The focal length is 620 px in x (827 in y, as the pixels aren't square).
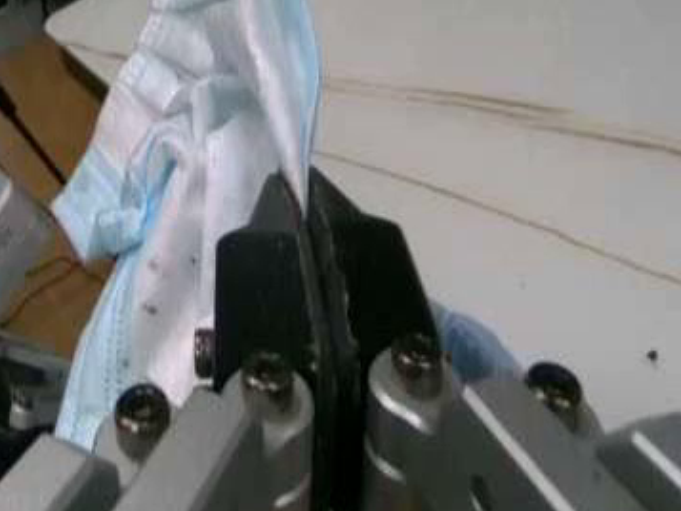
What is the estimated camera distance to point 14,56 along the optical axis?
8.459 feet

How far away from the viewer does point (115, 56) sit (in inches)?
23.37

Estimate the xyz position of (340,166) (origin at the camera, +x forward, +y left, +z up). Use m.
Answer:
(0.439, 0.001, 0.047)

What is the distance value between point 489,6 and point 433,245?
9.63 inches

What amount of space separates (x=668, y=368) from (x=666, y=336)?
0.016 meters

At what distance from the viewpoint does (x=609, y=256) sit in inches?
14.14

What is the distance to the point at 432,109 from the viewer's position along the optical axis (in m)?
0.467

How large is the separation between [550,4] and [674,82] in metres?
0.125

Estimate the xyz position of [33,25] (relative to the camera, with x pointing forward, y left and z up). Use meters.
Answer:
(2.799, 1.510, 0.852)

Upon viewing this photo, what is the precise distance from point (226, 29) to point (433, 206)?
261 mm

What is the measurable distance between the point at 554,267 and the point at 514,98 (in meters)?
0.138

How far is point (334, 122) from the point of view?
1.555 feet

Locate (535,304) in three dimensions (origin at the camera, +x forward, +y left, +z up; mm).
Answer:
(345, -100, -18)

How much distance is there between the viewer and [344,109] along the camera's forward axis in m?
0.483

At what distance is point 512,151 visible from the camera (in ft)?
1.397

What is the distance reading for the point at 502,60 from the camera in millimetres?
496

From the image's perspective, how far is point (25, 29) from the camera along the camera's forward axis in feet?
9.050

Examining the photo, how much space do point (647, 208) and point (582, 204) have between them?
32 mm
